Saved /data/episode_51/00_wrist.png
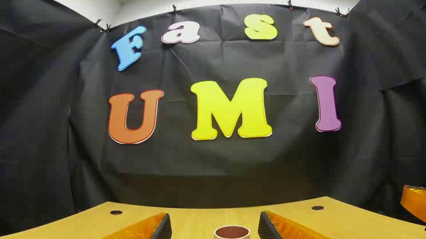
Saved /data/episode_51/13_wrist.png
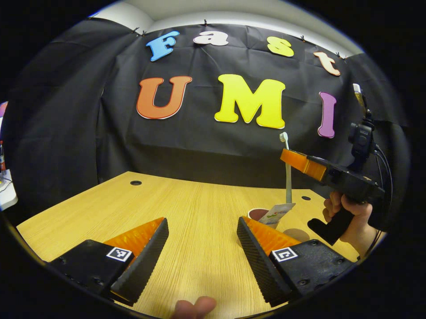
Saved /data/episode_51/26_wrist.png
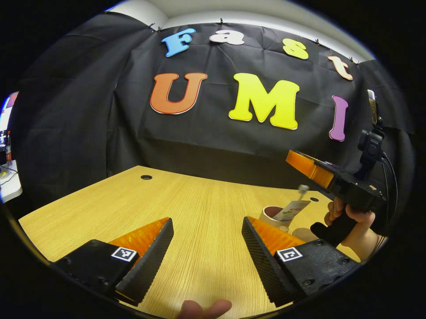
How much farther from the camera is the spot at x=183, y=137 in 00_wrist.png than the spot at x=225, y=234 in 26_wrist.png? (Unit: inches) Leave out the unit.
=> 18.0
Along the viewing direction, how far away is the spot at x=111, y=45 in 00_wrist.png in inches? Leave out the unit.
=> 36.7
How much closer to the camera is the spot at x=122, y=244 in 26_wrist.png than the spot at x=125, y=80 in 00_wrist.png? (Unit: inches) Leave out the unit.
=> 30.2
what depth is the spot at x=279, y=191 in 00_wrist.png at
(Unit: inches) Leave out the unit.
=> 26.7
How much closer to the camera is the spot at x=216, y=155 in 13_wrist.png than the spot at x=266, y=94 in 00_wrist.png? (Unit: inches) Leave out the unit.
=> 4.7
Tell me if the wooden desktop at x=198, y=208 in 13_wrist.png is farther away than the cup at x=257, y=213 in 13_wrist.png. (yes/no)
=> yes
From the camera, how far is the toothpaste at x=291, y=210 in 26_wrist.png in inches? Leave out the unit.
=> 8.7
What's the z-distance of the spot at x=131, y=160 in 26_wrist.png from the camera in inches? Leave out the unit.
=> 27.1
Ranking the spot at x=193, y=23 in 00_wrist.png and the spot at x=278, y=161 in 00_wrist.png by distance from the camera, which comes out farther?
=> spot at x=193, y=23 in 00_wrist.png
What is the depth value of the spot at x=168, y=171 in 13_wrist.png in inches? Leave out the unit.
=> 26.4
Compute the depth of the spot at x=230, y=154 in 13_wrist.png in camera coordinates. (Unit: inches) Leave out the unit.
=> 25.5
